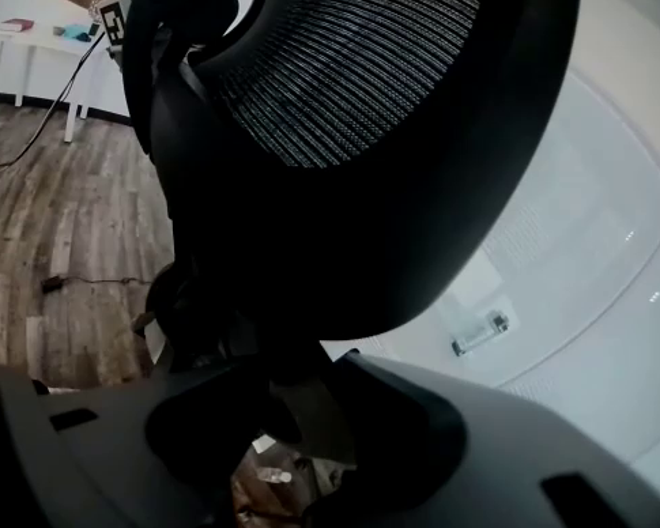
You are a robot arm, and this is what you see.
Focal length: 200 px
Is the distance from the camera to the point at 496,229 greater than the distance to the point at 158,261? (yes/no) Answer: No.
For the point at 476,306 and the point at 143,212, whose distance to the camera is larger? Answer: Farther: the point at 143,212
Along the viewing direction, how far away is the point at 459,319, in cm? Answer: Somewhere near 85.6 centimeters.
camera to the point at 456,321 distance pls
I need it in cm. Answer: Depth: 86.2 centimeters.
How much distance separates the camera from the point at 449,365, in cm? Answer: Around 79.5 centimeters.
